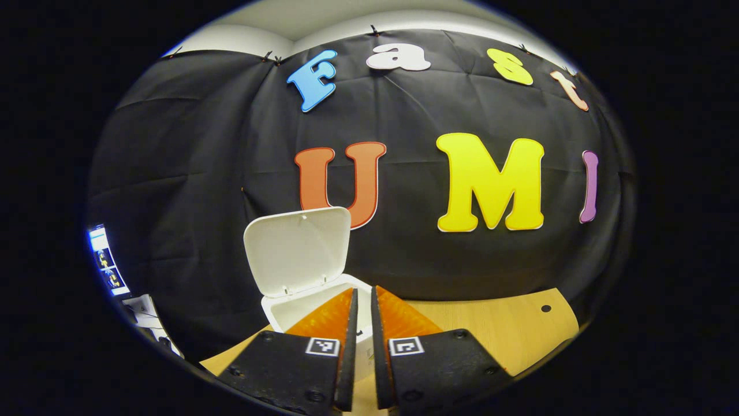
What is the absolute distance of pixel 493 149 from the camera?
38.8cm

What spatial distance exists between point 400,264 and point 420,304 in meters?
0.233

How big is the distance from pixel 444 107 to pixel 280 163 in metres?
0.583

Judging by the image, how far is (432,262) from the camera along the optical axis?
0.496 metres

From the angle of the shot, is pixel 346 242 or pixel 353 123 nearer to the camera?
pixel 346 242

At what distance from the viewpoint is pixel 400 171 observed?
0.491 meters

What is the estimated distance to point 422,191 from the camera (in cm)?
47.5

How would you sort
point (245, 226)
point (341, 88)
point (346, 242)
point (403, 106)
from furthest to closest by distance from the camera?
point (245, 226), point (341, 88), point (403, 106), point (346, 242)

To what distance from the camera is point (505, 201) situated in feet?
1.296

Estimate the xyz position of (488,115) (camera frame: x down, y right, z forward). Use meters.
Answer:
(-0.317, 0.345, 0.376)

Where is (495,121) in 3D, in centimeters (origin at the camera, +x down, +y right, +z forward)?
(-29.7, 36.5, 37.1)

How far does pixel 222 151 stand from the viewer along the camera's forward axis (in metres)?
0.533

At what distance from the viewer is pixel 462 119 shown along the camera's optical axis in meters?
0.406

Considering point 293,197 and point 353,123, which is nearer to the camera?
point 353,123

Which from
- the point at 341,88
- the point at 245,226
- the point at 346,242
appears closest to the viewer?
the point at 346,242

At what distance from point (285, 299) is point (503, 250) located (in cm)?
56.5

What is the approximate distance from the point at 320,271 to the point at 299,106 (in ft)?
2.212

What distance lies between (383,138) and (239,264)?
78.0 centimetres

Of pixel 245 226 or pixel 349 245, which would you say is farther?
pixel 245 226

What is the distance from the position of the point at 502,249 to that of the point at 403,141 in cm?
45.7

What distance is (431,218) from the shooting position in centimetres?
47.6

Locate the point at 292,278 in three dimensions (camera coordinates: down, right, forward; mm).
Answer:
(131, -134, 290)

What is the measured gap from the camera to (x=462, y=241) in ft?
1.499
